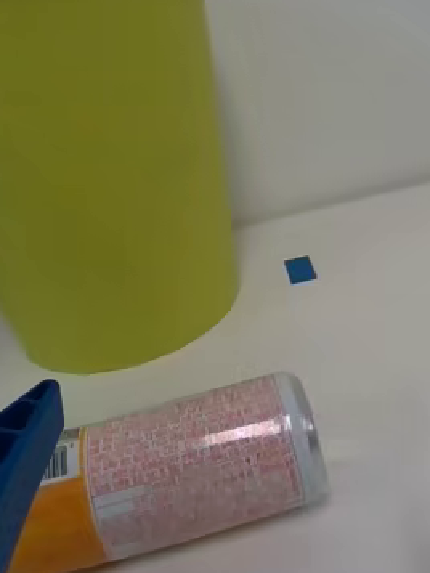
1. Point (350, 190) further away than point (231, 471)? (yes/no)
yes
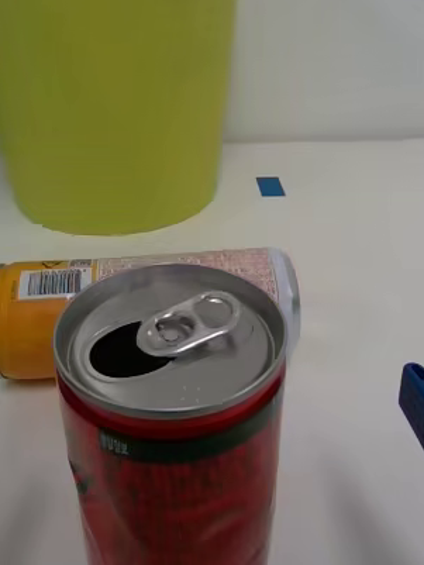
2. Point (230, 496) further away than point (314, 30)? (yes/no)
no
